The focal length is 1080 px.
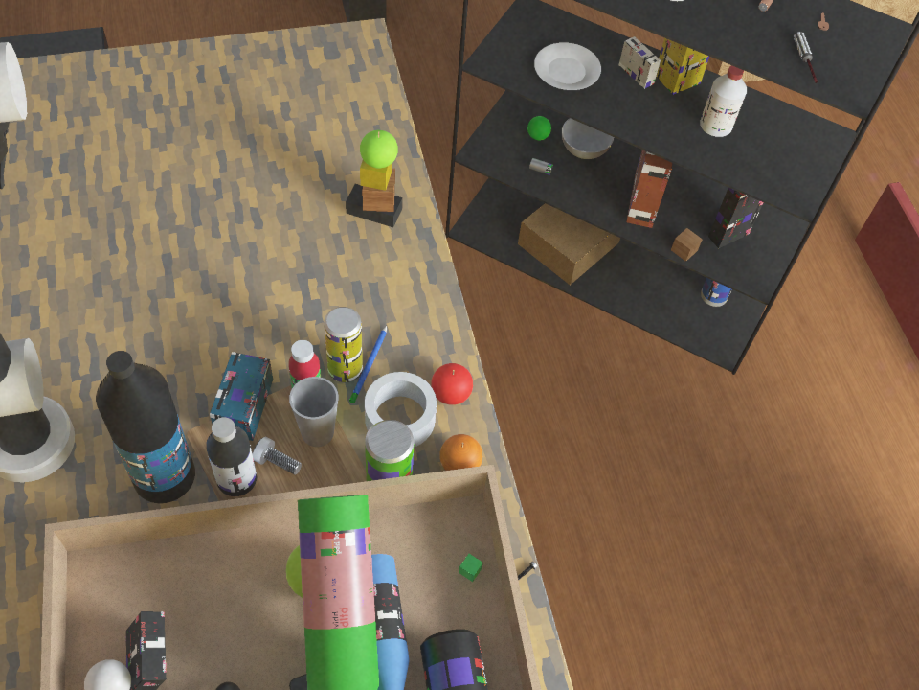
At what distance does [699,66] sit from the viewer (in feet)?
7.442

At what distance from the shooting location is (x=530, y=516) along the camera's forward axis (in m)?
2.390

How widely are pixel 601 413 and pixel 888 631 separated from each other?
77.2 cm

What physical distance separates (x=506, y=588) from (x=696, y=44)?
1085 mm

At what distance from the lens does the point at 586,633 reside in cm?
225.5

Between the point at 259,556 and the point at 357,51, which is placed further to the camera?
the point at 357,51

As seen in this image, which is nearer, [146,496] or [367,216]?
[146,496]

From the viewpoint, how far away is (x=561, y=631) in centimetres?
225.5

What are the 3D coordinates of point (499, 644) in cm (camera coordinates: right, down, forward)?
(5.3, 39.8, 143.4)

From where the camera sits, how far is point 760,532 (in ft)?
7.881

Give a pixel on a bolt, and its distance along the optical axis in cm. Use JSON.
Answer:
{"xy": [274, 456], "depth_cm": 153.5}

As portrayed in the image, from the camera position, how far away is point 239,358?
1578 millimetres

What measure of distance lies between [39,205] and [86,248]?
12.5cm

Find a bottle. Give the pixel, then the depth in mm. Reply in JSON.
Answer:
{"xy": [145, 428], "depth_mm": 1337}

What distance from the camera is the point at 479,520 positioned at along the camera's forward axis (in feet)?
5.010

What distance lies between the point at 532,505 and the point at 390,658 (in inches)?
42.42

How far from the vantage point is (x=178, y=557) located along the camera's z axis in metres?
1.472

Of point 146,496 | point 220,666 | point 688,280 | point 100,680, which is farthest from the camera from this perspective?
point 688,280

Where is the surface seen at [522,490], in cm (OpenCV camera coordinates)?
(14.1, 32.6, 242.2)
